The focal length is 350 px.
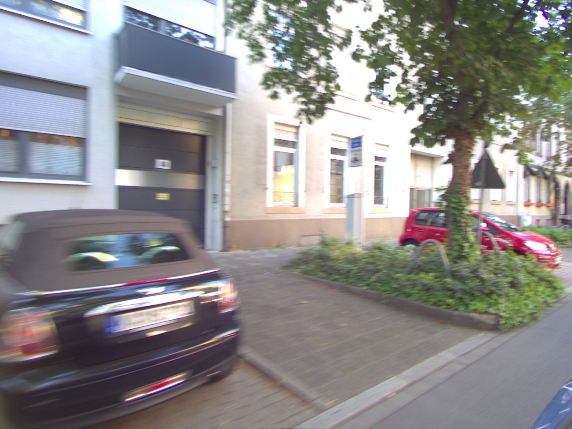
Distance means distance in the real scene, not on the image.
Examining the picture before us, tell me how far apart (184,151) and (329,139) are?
491cm

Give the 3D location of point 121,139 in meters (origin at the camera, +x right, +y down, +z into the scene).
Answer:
(-3.91, -1.71, 8.48)

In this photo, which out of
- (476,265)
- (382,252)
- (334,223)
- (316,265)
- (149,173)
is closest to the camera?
(476,265)

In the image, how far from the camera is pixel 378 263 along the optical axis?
23.2 ft

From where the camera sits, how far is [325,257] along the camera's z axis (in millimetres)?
7558

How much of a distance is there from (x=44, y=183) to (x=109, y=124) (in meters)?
1.71

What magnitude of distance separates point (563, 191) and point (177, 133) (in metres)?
33.2

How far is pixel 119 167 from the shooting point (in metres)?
8.43

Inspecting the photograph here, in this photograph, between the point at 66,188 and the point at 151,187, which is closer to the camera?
the point at 66,188

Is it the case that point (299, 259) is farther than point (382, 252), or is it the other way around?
point (299, 259)

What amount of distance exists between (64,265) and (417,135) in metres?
6.14

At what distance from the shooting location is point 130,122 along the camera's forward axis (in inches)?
334

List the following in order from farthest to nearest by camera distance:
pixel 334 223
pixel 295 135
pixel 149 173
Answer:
pixel 334 223, pixel 295 135, pixel 149 173

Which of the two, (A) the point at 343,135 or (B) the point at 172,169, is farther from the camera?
(A) the point at 343,135

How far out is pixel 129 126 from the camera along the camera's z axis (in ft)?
28.1

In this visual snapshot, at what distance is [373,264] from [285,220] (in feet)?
15.5

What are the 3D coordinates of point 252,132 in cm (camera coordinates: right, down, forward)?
(-94, -222, 999)

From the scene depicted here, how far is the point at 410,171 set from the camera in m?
16.1

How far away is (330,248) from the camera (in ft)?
25.5

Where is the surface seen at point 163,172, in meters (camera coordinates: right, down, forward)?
(-3.12, -1.03, 9.08)

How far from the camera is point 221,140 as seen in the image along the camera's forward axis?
940cm

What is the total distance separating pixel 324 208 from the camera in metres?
11.9

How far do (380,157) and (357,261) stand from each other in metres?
9.75
